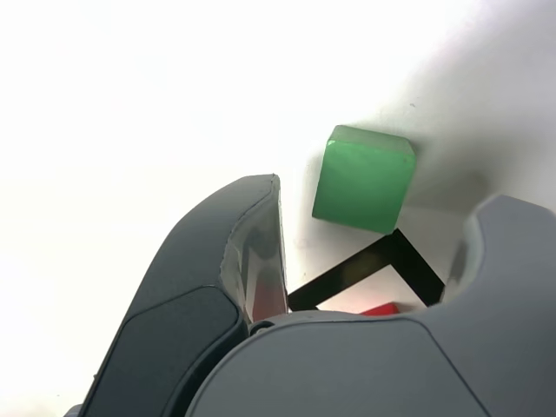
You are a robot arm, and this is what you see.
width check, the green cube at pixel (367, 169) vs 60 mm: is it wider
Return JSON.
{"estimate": false}
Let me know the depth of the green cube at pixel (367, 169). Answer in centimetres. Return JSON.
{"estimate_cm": 15.2}
